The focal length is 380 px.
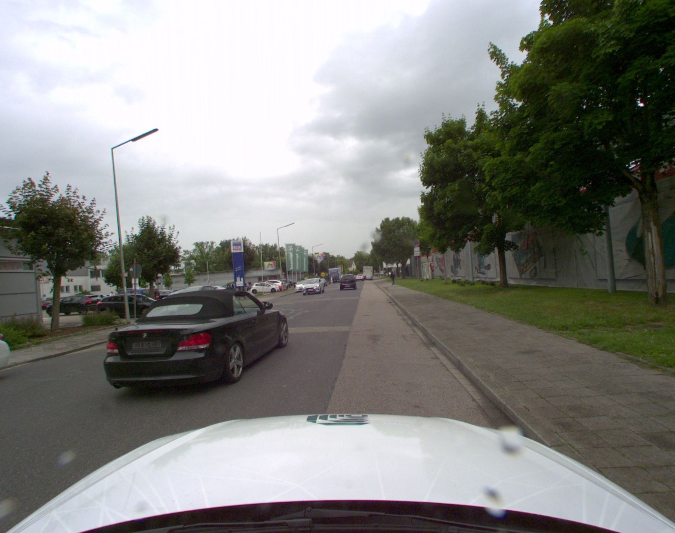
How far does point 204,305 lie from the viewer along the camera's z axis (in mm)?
5334

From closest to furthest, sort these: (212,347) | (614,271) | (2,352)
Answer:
1. (212,347)
2. (2,352)
3. (614,271)

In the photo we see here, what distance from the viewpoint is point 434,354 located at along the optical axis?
7201mm

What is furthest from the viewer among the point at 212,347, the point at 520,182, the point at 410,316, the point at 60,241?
the point at 60,241

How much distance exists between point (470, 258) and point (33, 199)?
26297 mm

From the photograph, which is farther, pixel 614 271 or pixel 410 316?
pixel 614 271

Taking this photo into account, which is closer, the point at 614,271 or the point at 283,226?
the point at 614,271

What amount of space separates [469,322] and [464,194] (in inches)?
352

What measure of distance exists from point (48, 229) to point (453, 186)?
1711cm

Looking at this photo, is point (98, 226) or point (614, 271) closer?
point (614, 271)

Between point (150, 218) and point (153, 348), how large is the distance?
24630mm

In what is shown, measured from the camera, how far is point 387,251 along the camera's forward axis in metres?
62.3

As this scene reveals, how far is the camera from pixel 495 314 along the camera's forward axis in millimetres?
10641

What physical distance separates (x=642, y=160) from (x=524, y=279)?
1361 cm

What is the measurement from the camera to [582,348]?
597cm

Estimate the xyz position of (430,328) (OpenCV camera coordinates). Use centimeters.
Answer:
(231, 152, 936)

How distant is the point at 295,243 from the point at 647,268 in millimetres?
49760

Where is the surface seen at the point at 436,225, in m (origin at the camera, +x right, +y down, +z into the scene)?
(5.16, -2.07, 19.69)

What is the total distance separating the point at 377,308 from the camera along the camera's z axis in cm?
1662

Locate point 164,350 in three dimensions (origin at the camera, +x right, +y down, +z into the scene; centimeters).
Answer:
(-208, 101, 450)

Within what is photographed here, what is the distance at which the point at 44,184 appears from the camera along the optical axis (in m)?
15.3

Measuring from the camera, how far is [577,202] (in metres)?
9.97

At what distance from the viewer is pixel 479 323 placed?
369 inches
